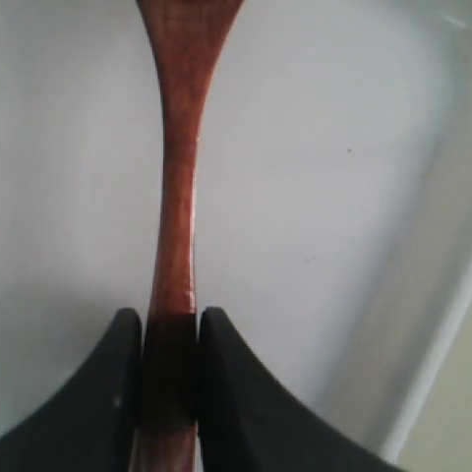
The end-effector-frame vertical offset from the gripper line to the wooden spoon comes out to 7.3 cm up.
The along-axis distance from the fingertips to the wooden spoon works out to 1.0 cm.
